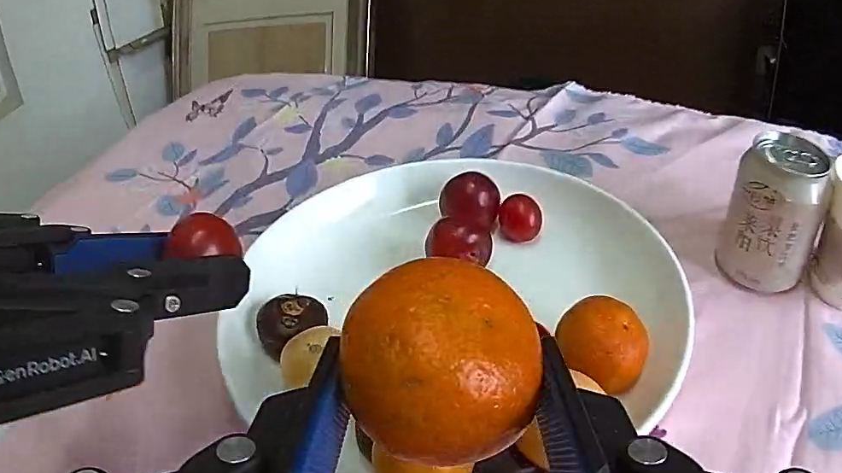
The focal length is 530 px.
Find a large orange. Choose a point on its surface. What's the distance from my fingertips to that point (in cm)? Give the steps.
Where the fingertips would meet: pixel (448, 363), depth ~ 12.9 cm
Large orange: pixel (438, 339), depth ~ 10.0 cm
Forward = object depth - fingertip depth = 10.0 - 12.9 = -2.9 cm
Right of the fingertips ~ -0.2 cm
Down from the fingertips ~ -1.3 cm
Distance = sqrt(forward**2 + right**2 + down**2) = sqrt((-2.9)**2 + (-0.2)**2 + (-1.3)**2) = 3.2 cm
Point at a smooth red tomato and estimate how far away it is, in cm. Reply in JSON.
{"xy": [201, 235], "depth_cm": 17.1}
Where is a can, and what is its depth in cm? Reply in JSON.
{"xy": [774, 216], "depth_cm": 26.3}
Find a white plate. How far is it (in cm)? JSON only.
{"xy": [366, 224], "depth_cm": 35.8}
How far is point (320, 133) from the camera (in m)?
0.498
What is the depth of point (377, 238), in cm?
35.3
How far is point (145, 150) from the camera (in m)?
0.509
